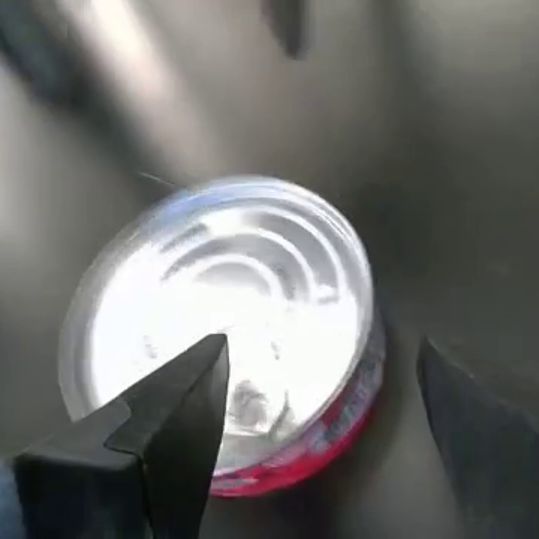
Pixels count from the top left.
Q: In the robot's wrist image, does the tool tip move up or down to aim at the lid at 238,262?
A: Up.
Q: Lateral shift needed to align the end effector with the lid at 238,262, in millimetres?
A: Left: 23 mm.
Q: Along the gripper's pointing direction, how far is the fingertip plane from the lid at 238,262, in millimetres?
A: 30 mm.
